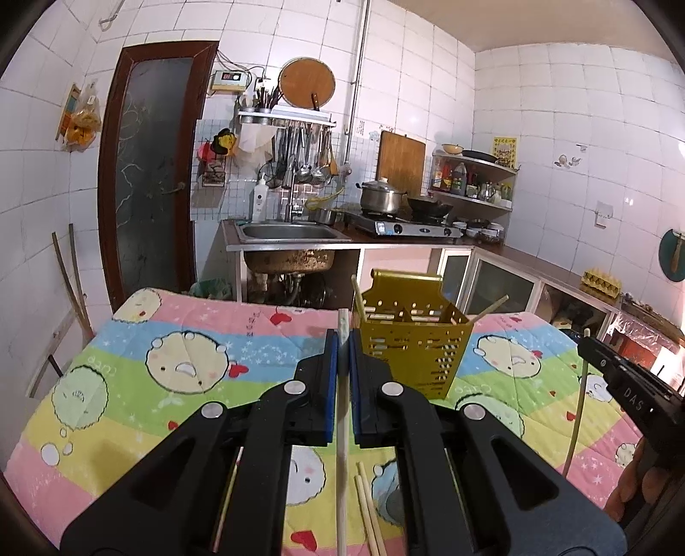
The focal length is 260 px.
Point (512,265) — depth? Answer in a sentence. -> It's roughly 1.39 meters from the lens.
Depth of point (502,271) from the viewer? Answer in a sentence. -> It's 1.47 meters away.
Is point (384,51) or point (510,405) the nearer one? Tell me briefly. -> Point (510,405), I think.
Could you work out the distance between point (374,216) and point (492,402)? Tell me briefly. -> Roughly 1.24 meters.
